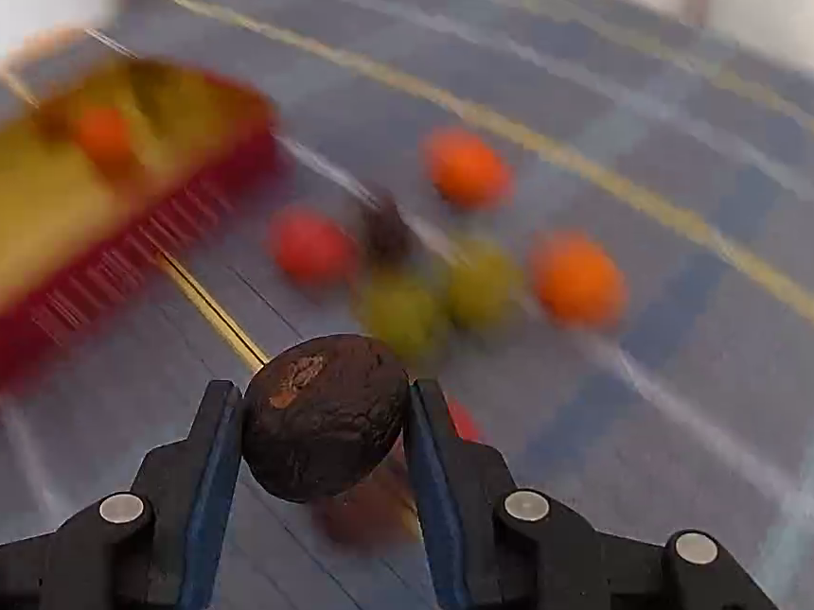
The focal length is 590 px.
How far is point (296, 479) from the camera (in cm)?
10.7
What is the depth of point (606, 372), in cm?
22.6
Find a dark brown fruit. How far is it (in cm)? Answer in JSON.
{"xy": [328, 405], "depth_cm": 10.7}
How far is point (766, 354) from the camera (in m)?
0.215
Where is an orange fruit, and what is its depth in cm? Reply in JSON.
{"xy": [575, 281], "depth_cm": 23.3}
